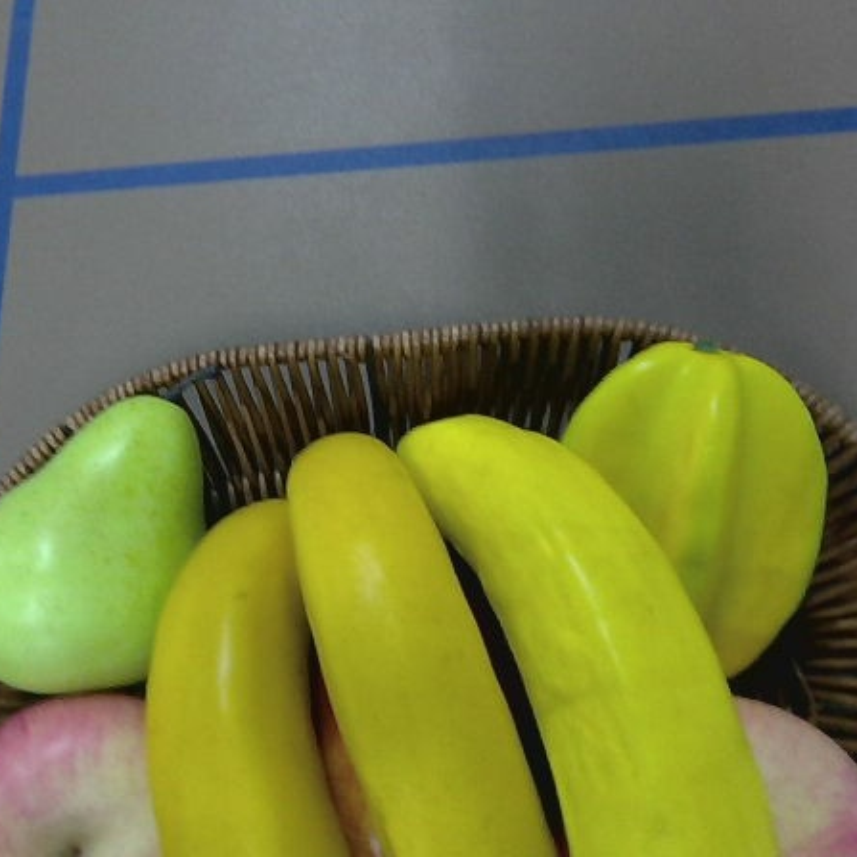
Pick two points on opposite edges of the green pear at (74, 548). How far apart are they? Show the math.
Physical size ≈ 8.8 cm
Endpoints: (19, 687), (136, 395)
Apparent size = √((136 - 19)² + (687 - 395)²) = 315 px
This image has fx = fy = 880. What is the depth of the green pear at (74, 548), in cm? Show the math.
Distance from the camera = focal length · physical size / apparent size = 880 · 8.8 / 315 = 24.6 cm
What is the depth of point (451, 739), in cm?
19.1
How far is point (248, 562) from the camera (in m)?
0.23
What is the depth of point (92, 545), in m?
0.24
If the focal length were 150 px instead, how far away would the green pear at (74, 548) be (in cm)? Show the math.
Distance from the camera = focal length · physical size / apparent size = 150 · 8.8 / 315 = 4.2 cm
